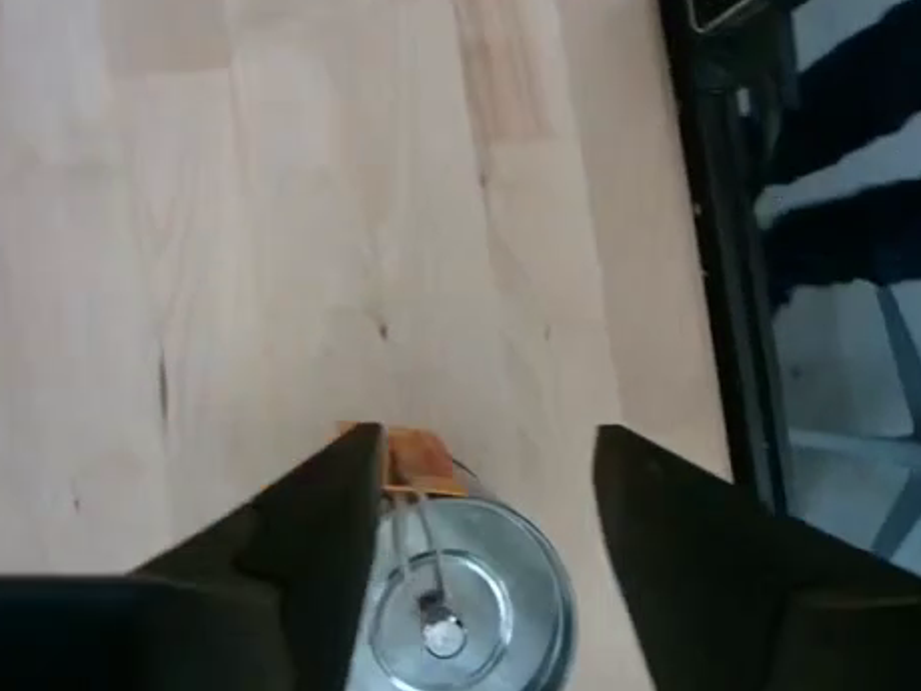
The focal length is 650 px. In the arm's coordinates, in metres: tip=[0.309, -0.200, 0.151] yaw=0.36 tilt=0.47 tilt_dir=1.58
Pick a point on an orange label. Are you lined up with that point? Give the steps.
Orange label: pixel (419, 459)
Where the gripper would land: (386, 419)
Error right in the image ≈ 0.004 m
Error up in the image ≈ -0.010 m
Image right, in the arm's axes = (cos(yaw), sin(yaw)) = (cos(0.36), sin(0.36)) = (0.936, 0.352)
Image up, in the arm's axes = (-sin(yaw), cos(yaw)) = (-0.352, 0.936)
Move = error right × image right + error up × image up = 0.004 × (0.936, 0.352) + (-0.010) × (-0.352, 0.936) = (0.007, -0.008) m
Target = tip + move = (0.309, -0.200) + (0.007, -0.008) = (0.316, -0.208) m
Length of the move = √(0.007² + (-0.008)²) = 0.011 m
Lined up (within 0.02 m)? 0.011 < 0.02, so yes
